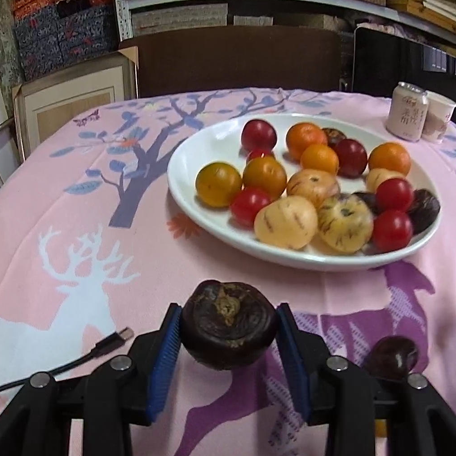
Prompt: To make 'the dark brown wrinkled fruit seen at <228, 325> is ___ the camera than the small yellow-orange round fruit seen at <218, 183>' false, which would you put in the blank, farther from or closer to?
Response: farther from

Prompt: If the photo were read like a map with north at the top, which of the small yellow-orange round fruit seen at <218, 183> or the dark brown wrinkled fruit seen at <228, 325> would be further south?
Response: the dark brown wrinkled fruit

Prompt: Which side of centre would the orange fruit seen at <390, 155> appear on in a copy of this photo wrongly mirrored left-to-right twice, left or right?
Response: right

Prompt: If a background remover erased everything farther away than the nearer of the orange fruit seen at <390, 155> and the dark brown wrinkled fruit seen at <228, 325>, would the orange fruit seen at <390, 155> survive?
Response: no

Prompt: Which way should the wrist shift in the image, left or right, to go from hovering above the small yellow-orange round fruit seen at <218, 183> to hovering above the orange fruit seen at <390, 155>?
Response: right

